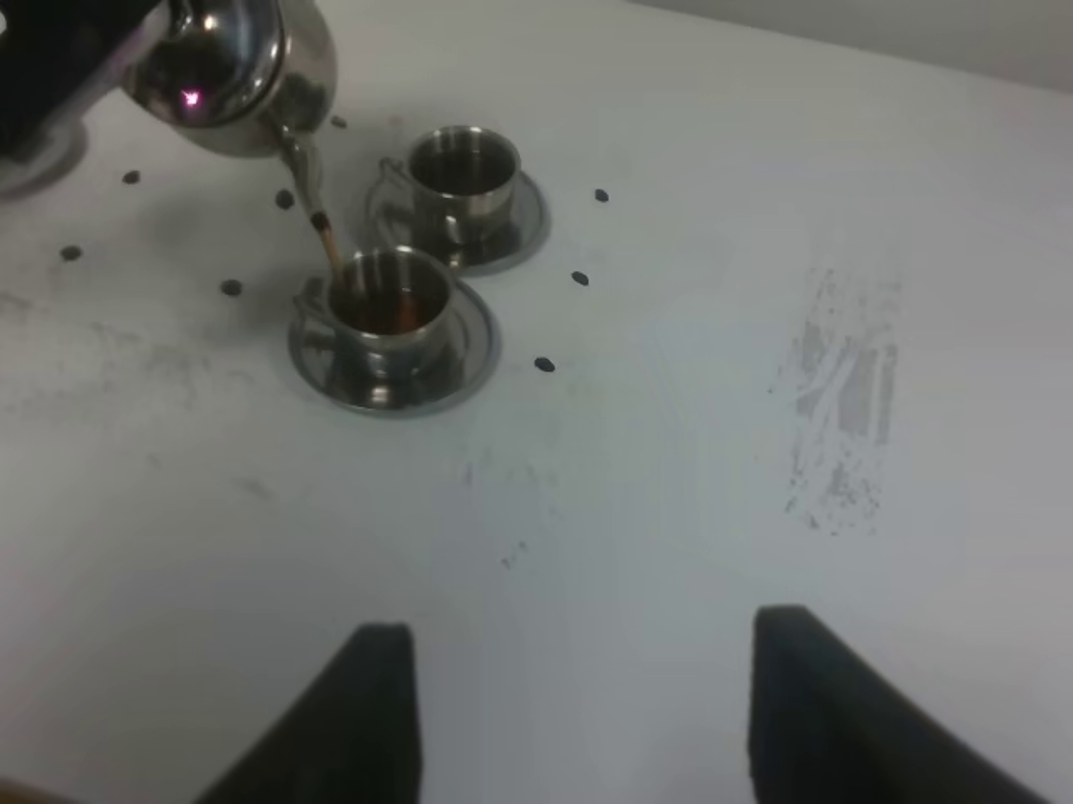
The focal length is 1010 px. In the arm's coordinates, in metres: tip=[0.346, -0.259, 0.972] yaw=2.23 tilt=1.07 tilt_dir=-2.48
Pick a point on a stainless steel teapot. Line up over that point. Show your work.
Stainless steel teapot: pixel (237, 67)
Going straight down, the gripper lands: below the image
Gap right in the image ≈ -0.107 m
Gap up in the image ≈ 0.265 m
Image right, in the arm's axes = (cos(yaw), sin(yaw)) = (cos(2.23), sin(2.23)) = (-0.612, 0.790)
Image up, in the arm's axes = (-sin(yaw), cos(yaw)) = (-0.790, -0.612)
Move = gap right · image right + gap up · image up = -0.107 · (-0.612, 0.790) + 0.265 · (-0.790, -0.612) = (-0.144, -0.247) m
New position = tip + move = (0.346, -0.259) + (-0.144, -0.247) = (0.202, -0.506) m
Distance to move = √((-0.144)² + (-0.247)²) = 0.286 m
Lined up already (within 0.02 m)? 0.286 ≥ 0.02, so no
